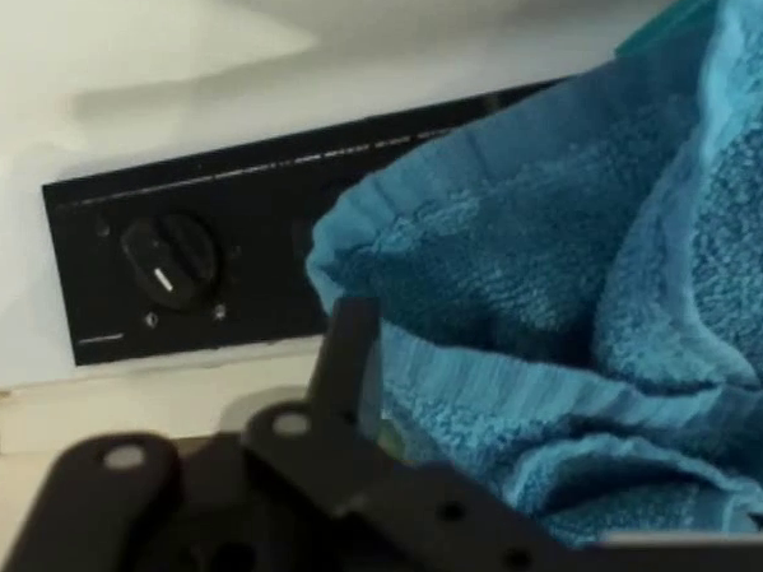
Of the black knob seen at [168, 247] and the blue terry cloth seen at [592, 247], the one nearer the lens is the blue terry cloth.
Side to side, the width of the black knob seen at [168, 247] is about 2.3 cm.
